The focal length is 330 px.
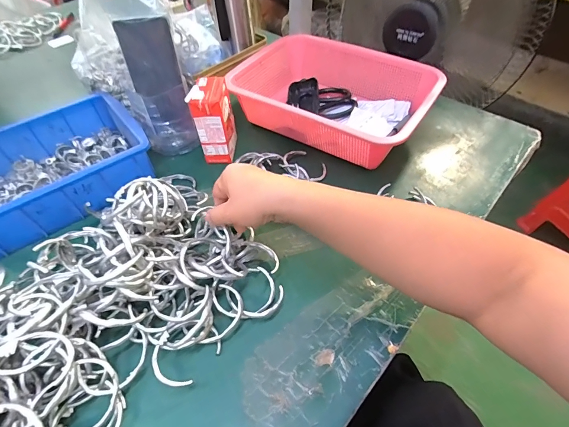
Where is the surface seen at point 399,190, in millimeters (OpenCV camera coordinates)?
(164, -32, 471)

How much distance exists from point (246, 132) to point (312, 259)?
0.904 ft

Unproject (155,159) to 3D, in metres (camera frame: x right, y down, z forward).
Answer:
(-0.205, -0.086, 0.524)

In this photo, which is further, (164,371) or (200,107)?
(200,107)

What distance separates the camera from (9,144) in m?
0.483

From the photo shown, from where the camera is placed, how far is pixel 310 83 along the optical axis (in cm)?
56.3

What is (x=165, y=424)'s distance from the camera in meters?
0.295

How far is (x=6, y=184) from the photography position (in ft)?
1.588

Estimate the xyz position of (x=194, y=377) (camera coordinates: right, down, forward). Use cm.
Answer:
(-8.7, 15.8, 31.8)

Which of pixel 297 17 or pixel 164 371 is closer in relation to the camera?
pixel 164 371

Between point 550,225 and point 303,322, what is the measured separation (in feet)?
4.119

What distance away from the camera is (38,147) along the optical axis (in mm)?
504

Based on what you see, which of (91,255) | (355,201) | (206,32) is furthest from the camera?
(206,32)

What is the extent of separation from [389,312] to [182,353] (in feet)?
0.718

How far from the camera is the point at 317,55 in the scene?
604mm

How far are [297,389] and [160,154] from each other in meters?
0.398

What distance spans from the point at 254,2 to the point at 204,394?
6.169 ft

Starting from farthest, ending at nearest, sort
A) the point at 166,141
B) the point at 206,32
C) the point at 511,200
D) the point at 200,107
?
the point at 511,200
the point at 206,32
the point at 166,141
the point at 200,107

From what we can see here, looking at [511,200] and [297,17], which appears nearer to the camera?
[297,17]

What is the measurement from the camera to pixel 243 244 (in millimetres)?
390

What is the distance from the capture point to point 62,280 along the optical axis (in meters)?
0.340

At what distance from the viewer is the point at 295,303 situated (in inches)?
14.38
